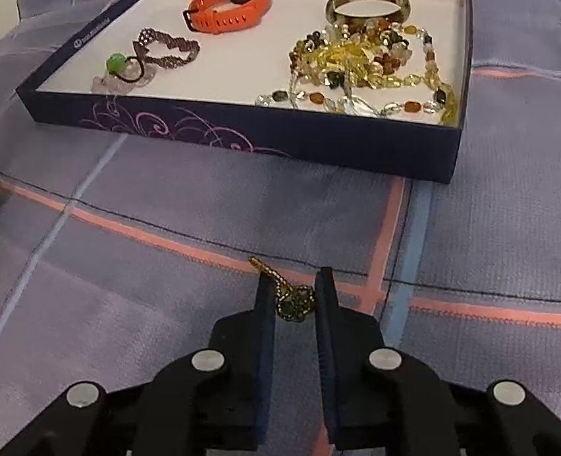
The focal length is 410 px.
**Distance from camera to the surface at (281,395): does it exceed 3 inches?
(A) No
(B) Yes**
B

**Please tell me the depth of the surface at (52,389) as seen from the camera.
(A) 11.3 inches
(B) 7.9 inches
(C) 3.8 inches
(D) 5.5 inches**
D

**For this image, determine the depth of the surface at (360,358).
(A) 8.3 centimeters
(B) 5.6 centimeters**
A

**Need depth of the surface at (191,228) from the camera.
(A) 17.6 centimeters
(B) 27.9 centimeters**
A

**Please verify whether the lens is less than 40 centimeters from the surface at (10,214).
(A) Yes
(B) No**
A

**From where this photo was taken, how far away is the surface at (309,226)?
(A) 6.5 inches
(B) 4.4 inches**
A

